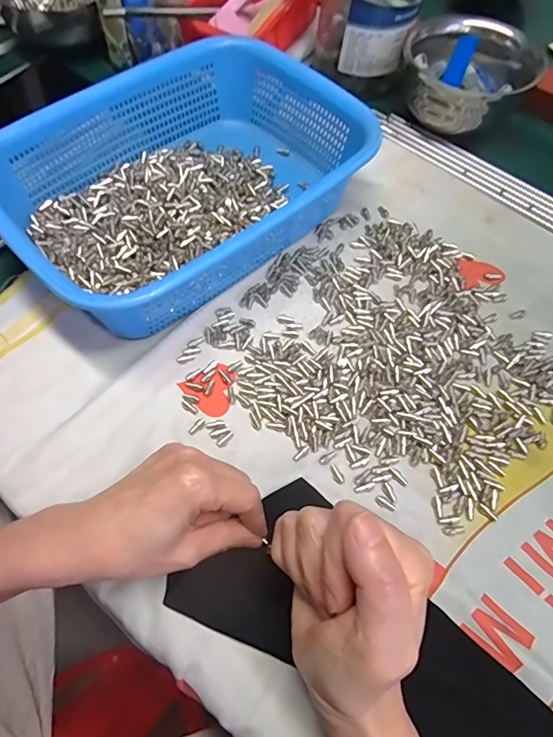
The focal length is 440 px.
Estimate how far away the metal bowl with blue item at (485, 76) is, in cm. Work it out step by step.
Opposite edges: (405, 69), (546, 69)
True size ≈ 13.7 cm
Size in the image = 546 - 405 = 141 px
Depth = focal length · true size / size in the image = 440 · 13.7 / 141 = 42.8 cm
